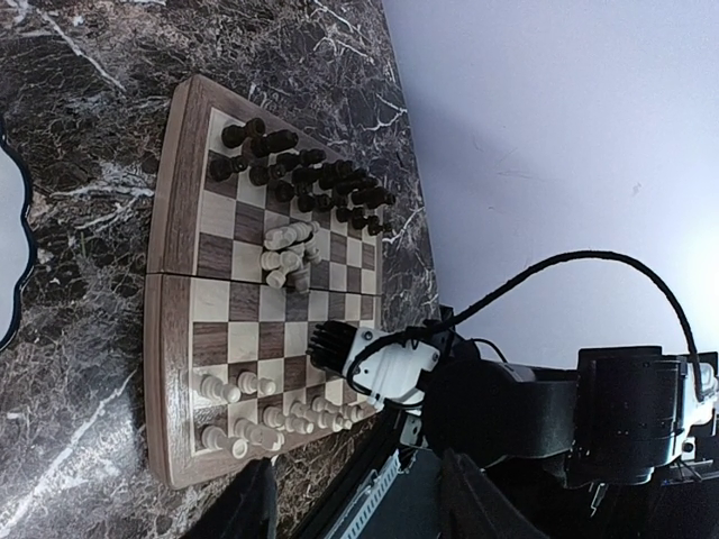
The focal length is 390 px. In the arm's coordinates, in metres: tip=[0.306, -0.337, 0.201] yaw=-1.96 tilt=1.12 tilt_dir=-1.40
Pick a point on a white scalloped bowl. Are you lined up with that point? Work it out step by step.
White scalloped bowl: at (16, 240)
Spot straight below the gripper: (85, 379)
Offset right in the image ≈ -0.052 m
Offset up in the image ≈ 0.073 m
Image right, in the arm's axes = (cos(yaw), sin(yaw)) = (cos(-1.96), sin(-1.96)) = (-0.379, -0.925)
Image up, in the arm's axes = (-sin(yaw), cos(yaw)) = (0.925, -0.379)
Move = offset right × image right + offset up × image up = -0.052 × (-0.379, -0.925) + 0.073 × (0.925, -0.379) = (0.087, 0.020) m
New position = tip + move = (0.306, -0.337) + (0.087, 0.020) = (0.393, -0.317) m
Distance to move = √(0.087² + 0.020²) = 0.089 m
Lined up (within 0.02 m)? 0.089 ≥ 0.02, so no
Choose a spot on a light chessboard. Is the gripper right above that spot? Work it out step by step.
Light chessboard: at (218, 322)
Spot straight below the gripper: (85, 379)
Offset right in the image ≈ 0.089 m
Offset up in the image ≈ 0.033 m
Image right, in the arm's axes = (cos(yaw), sin(yaw)) = (cos(-1.96), sin(-1.96)) = (-0.379, -0.925)
Image up, in the arm's axes = (-sin(yaw), cos(yaw)) = (0.925, -0.379)
Move = offset right × image right + offset up × image up = 0.089 × (-0.379, -0.925) + 0.033 × (0.925, -0.379) = (-0.003, -0.095) m
New position = tip + move = (0.306, -0.337) + (-0.003, -0.095) = (0.303, -0.432) m
Distance to move = √((-0.003)² + (-0.095)²) = 0.095 m
Lined up (within 0.02 m)? 0.095 ≥ 0.02, so no
